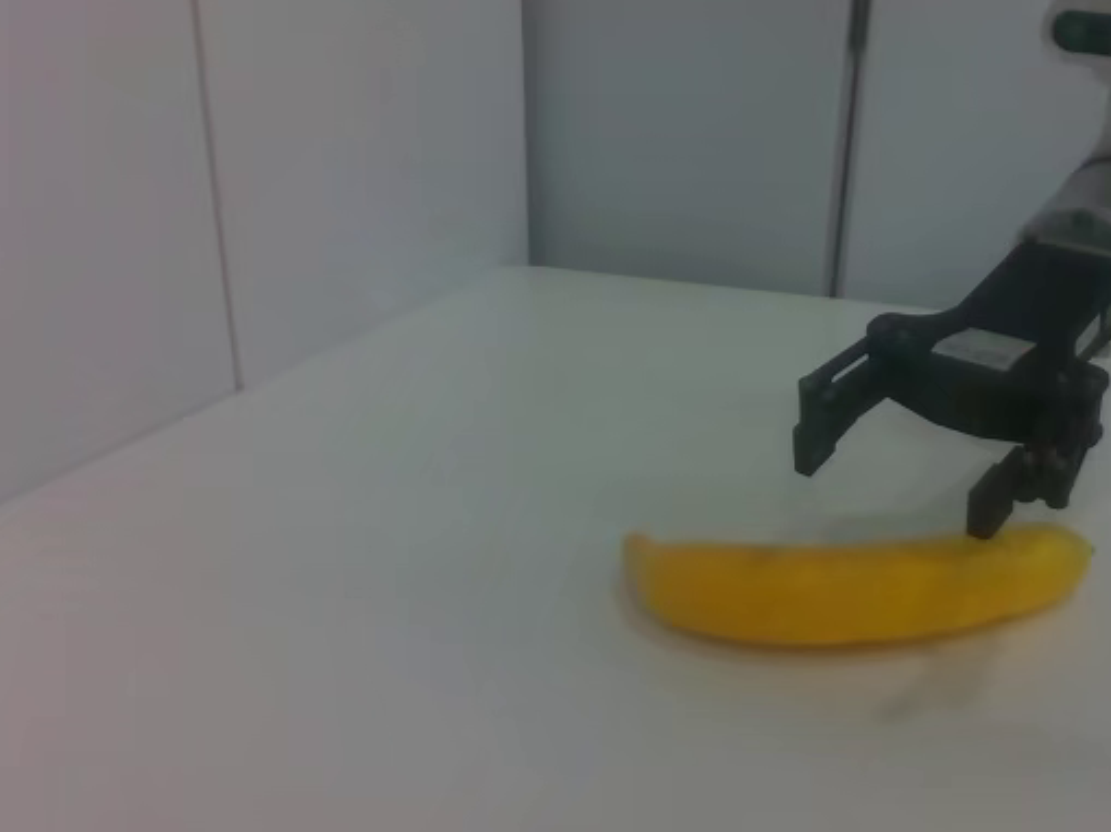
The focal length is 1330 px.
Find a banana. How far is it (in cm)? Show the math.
Pixel: (924, 588)
Edge pixels: (636, 593), (1079, 581)
Size in pixels = √((1079 - 636)² + (593 - 581)²) = 443 px
Real size ≈ 17.1 cm
Depth = focal length × real size / size in pixels = 1330 × 17.1 / 443 = 51.3 cm
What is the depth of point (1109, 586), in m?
0.54
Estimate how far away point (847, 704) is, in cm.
45.9
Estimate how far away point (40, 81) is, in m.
0.58
